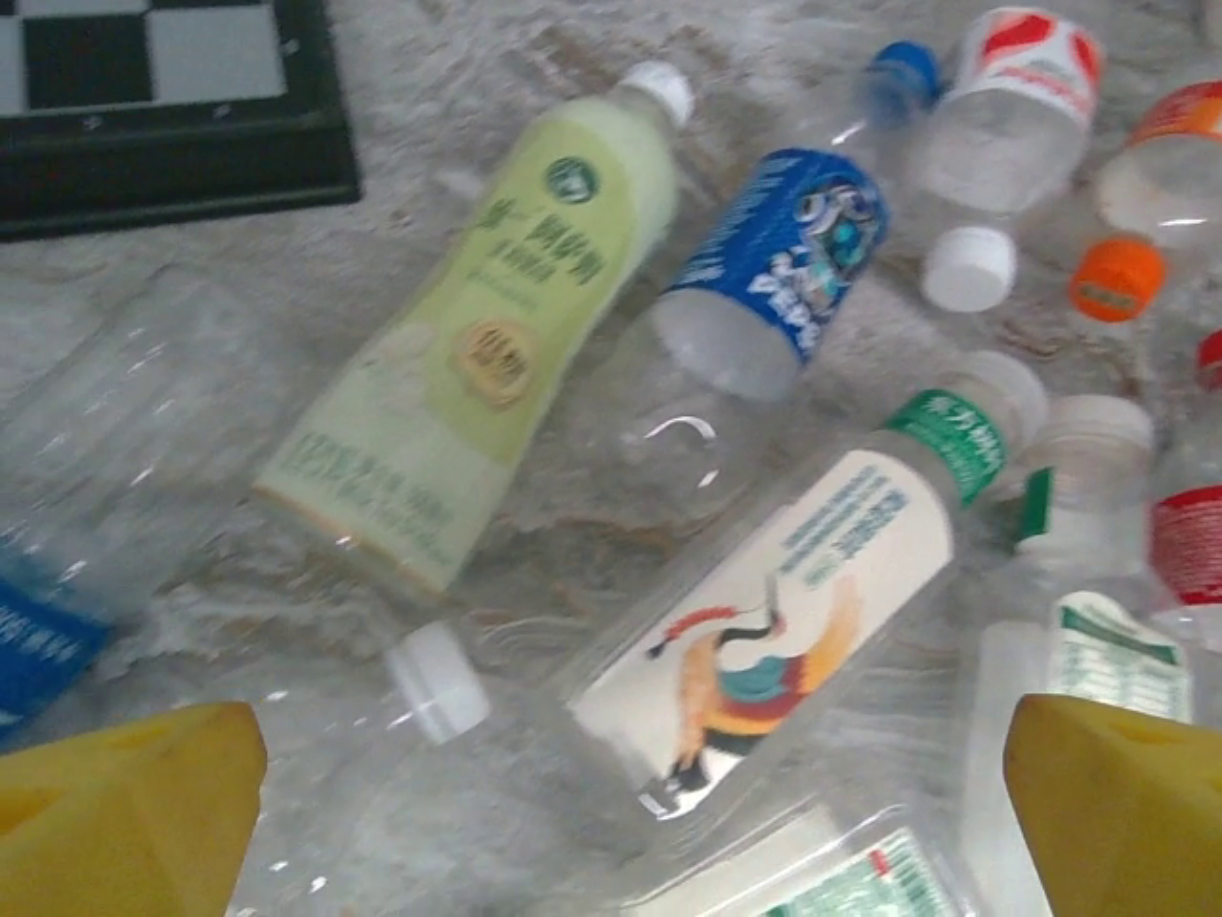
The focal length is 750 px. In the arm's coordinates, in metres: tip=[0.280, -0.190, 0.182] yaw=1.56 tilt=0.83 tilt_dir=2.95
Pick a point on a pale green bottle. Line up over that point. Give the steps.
Pale green bottle: at (478, 354)
Where the gripper would land: (538, 743)
Offset right in the image ≈ -0.026 m
Offset up in the image ≈ 0.107 m
Image right, in the arm's axes = (cos(yaw), sin(yaw)) = (cos(1.56), sin(1.56)) = (0.011, 1.000)
Image up, in the arm's axes = (-sin(yaw), cos(yaw)) = (-1.000, 0.011)
Move = offset right * image right + offset up * image up = -0.026 * (0.011, 1.000) + 0.107 * (-1.000, 0.011) = (-0.107, -0.025) m
Goal = tip + move = (0.280, -0.190) + (-0.107, -0.025) = (0.173, -0.215) m
Distance to move = sqrt((-0.107)^2 + (-0.025)^2) = 0.110 m
Already lined up (within 0.02 m)? 0.110 >= 0.02, so no
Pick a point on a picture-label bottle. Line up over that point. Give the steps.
Picture-label bottle: at (764, 640)
Where the gripper would land: (538, 743)
Offset right in the image ≈ 0.055 m
Offset up in the image ≈ 0.027 m
Image right, in the arm's axes = (cos(yaw), sin(yaw)) = (cos(1.56), sin(1.56)) = (0.011, 1.000)
Image up, in the arm's axes = (-sin(yaw), cos(yaw)) = (-1.000, 0.011)
Move = offset right * image right + offset up * image up = 0.055 * (0.011, 1.000) + 0.027 * (-1.000, 0.011) = (-0.026, 0.055) m
Goal = tip + move = (0.280, -0.190) + (-0.026, 0.055) = (0.254, -0.135) m
Distance to move = sqrt((-0.026)^2 + 0.055^2) = 0.061 m
Already lined up (within 0.02 m)? 0.061 >= 0.02, so no
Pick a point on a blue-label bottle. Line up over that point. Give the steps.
Blue-label bottle: at (774, 258)
Where the gripper would land: (538, 743)
Offset right in the image ≈ 0.067 m
Offset up in the image ≈ 0.151 m
Image right, in the arm's axes = (cos(yaw), sin(yaw)) = (cos(1.56), sin(1.56)) = (0.011, 1.000)
Image up, in the arm's axes = (-sin(yaw), cos(yaw)) = (-1.000, 0.011)
Move = offset right * image right + offset up * image up = 0.067 * (0.011, 1.000) + 0.151 * (-1.000, 0.011) = (-0.150, 0.069) m
Goal = tip + move = (0.280, -0.190) + (-0.150, 0.069) = (0.130, -0.121) m
Distance to move = sqrt((-0.150)^2 + 0.069^2) = 0.165 m
Already lined up (within 0.02 m)? 0.165 >= 0.02, so no
